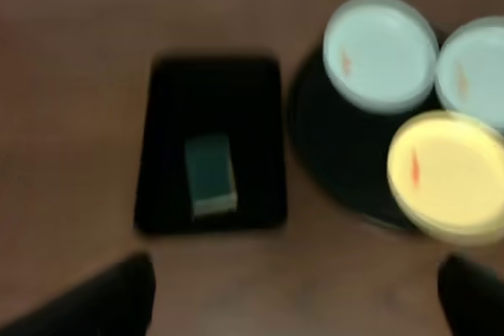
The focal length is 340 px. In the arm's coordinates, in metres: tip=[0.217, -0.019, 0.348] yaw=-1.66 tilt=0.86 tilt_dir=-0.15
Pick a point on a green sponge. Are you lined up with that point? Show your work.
Green sponge: pixel (211, 174)
Where the gripper would land, going straight down: (275, 288)
Error right in the image ≈ -0.094 m
Error up in the image ≈ 0.147 m
Image right, in the arm's axes = (cos(yaw), sin(yaw)) = (cos(-1.66), sin(-1.66)) = (-0.089, -0.996)
Image up, in the arm's axes = (-sin(yaw), cos(yaw)) = (0.996, -0.089)
Move = error right × image right + error up × image up = -0.094 × (-0.089, -0.996) + 0.147 × (0.996, -0.089) = (0.155, 0.081) m
New position = tip + move = (0.217, -0.019) + (0.155, 0.081) = (0.372, 0.062) m
Length of the move = √(0.155² + 0.081²) = 0.175 m
Lined up (within 0.02 m)? 0.175 ≥ 0.02, so no
